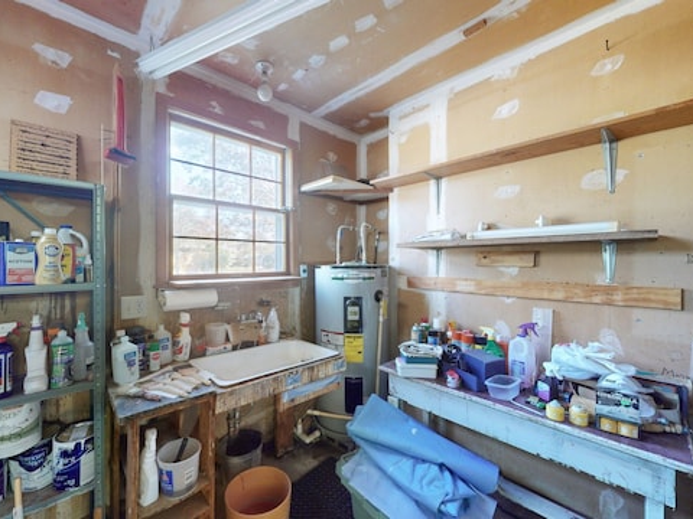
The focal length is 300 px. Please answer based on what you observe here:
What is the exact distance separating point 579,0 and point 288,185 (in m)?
1.84

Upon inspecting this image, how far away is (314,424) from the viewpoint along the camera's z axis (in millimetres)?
2279

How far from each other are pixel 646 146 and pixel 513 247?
0.70 meters

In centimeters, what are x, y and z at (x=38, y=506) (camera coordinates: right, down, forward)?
(-111, 89, 99)

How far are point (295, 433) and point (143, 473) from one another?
1200 mm

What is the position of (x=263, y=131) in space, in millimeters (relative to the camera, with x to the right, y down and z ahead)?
(-607, -908, 2101)

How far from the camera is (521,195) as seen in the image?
1859 millimetres

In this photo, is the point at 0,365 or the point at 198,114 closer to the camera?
the point at 0,365

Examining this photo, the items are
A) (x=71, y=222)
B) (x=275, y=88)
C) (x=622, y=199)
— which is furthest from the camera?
(x=275, y=88)

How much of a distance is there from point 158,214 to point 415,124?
1865 mm

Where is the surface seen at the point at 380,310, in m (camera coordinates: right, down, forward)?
(0.22, 0.37, 2.23)

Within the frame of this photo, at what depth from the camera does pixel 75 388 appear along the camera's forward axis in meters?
1.09

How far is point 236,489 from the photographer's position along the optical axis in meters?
1.47

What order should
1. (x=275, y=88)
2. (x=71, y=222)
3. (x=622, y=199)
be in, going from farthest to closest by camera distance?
1. (x=275, y=88)
2. (x=622, y=199)
3. (x=71, y=222)

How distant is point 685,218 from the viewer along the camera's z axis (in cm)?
145

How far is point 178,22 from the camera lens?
4.66 ft

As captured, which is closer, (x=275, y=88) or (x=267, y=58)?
(x=267, y=58)

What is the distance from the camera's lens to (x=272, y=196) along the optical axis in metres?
2.27

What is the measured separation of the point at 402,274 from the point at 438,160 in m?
0.86

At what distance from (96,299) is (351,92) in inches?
78.1

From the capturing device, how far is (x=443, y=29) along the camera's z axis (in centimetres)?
162

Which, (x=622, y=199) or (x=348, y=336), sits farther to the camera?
(x=348, y=336)

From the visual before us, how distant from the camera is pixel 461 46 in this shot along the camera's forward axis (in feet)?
5.79
